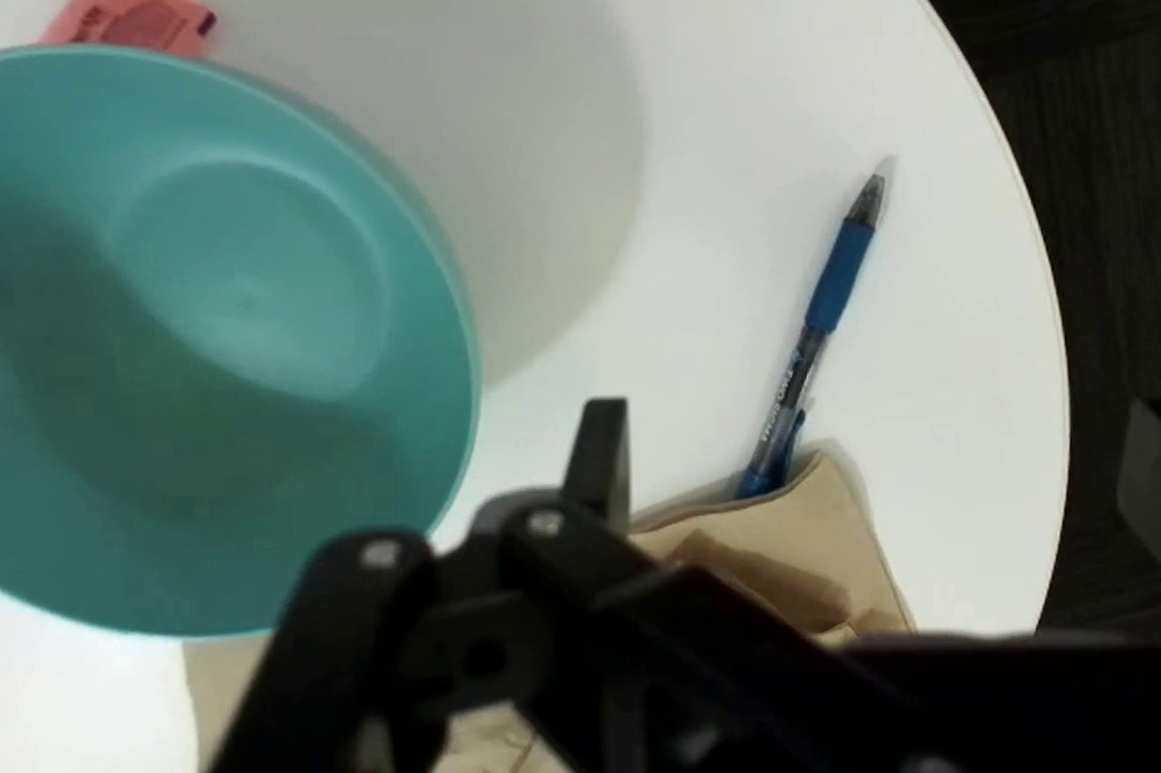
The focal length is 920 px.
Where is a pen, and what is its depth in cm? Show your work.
Location: (763, 478)
Opposite edges: (757, 494), (881, 174)
Apparent span = sqrt((881 - 757)^2 + (494 - 174)^2) = 343 px
True span ≈ 11.9 cm
Depth = focal length * true span / apparent span = 920 * 11.9 / 343 = 31.9 cm
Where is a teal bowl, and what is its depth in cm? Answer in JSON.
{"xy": [185, 347], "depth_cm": 30.2}
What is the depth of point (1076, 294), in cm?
113.7
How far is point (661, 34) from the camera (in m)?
0.275
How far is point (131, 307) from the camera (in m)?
0.295
